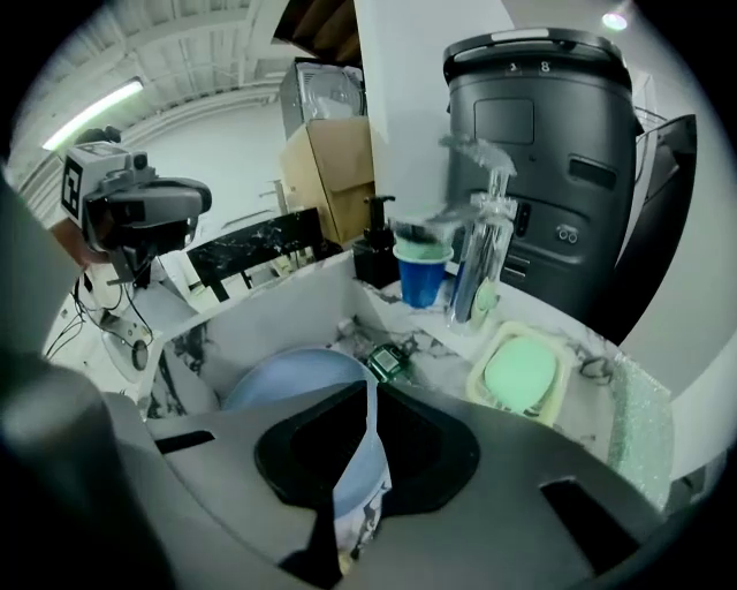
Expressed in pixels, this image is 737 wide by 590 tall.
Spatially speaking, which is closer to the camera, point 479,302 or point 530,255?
point 479,302

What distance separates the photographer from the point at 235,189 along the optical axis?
1799 mm

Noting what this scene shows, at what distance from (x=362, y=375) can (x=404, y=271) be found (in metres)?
0.166

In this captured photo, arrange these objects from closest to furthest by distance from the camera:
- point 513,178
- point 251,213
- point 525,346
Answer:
point 525,346, point 513,178, point 251,213

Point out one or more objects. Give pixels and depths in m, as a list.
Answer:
- little dish [494,345]: 0.151 m

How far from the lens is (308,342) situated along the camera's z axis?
1.035 ft

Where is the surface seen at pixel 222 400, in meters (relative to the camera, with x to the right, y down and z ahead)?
(-0.267, 0.189, 0.230)

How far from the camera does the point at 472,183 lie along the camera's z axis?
0.398 meters

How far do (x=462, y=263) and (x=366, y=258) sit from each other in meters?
0.143

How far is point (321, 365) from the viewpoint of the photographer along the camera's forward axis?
0.900 ft

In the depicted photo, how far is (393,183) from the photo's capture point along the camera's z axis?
0.551 m

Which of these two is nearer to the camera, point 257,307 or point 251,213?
point 257,307

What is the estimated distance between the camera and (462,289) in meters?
0.171

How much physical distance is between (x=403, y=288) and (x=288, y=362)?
0.226m

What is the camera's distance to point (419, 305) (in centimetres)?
23.0

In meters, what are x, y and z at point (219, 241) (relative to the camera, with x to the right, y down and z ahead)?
(-0.510, -0.185, 0.463)

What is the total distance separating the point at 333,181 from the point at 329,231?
21.4 cm

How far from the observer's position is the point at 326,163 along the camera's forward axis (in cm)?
48.0
